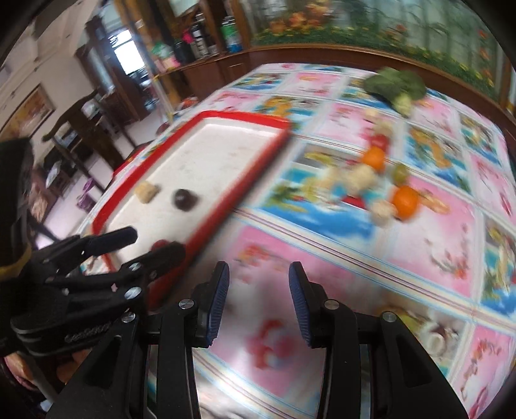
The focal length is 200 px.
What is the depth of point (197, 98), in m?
1.505
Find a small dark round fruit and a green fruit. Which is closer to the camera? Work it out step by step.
Small dark round fruit: pixel (185, 199), depth ≈ 22.1 cm
Green fruit: pixel (400, 173), depth ≈ 17.1 cm
Compare the depths: 17.1 < 22.1
Closer to the camera: green fruit
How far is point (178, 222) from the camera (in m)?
0.227
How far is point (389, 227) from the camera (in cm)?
16.5
